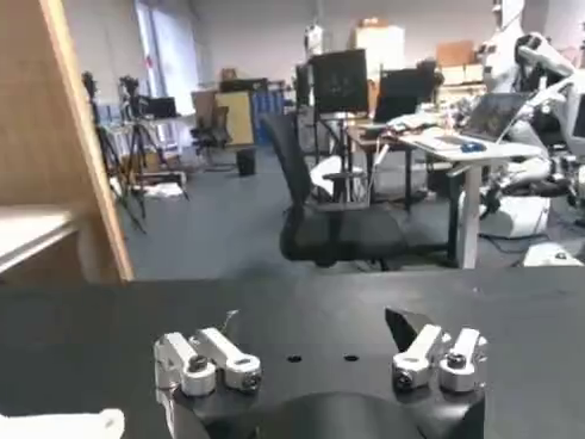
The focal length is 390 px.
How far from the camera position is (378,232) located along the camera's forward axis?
173.8 centimetres

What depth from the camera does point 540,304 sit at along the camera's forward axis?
49.9cm

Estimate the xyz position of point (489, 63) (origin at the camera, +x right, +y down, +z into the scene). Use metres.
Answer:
(1.519, -1.199, 2.979)

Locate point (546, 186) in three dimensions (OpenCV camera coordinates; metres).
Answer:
(0.935, -0.120, 1.412)

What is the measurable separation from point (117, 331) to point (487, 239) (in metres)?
2.907

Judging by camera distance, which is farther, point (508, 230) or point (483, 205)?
point (508, 230)

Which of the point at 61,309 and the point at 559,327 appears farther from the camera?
the point at 61,309

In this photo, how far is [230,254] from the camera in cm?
295.3

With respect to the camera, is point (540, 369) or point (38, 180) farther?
point (38, 180)

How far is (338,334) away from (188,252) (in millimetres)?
2743

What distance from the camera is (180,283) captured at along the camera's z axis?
64.5 cm

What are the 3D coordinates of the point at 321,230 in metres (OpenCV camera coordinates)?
(0.120, 0.048, 1.644)

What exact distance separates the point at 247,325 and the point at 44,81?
130.9 cm

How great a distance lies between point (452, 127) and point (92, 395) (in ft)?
7.608

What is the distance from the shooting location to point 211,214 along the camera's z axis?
12.968 ft

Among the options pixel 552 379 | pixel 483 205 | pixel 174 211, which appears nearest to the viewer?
pixel 552 379

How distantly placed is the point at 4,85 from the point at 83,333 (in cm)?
126.3

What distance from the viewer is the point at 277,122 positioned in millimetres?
1764

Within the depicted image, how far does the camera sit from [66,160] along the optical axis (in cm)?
142.6

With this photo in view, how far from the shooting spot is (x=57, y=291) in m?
0.657

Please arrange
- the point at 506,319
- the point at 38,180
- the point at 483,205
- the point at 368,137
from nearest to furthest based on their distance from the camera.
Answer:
1. the point at 506,319
2. the point at 38,180
3. the point at 483,205
4. the point at 368,137

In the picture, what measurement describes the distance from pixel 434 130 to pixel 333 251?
1.120 meters

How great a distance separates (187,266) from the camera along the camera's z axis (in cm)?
280.5
